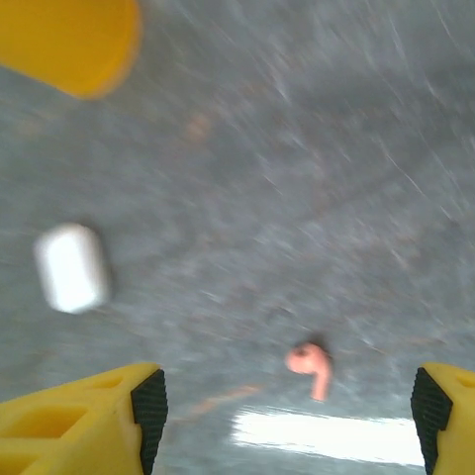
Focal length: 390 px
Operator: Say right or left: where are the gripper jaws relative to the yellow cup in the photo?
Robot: right
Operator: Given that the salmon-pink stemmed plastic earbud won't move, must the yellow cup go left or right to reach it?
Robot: right
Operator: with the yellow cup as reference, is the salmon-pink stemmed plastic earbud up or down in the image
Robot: down
